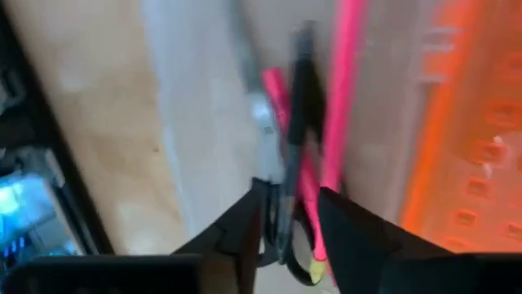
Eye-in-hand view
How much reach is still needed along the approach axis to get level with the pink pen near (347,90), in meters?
0.018 meters ahead.
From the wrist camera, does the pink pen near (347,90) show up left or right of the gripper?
Confirmed: right.
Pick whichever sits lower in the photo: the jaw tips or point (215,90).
In the photo, the jaw tips appear lower than point (215,90).
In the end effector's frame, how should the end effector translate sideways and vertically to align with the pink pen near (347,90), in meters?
Shift 0.026 meters right and 0.041 meters up.
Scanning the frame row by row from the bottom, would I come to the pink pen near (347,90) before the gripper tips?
No.
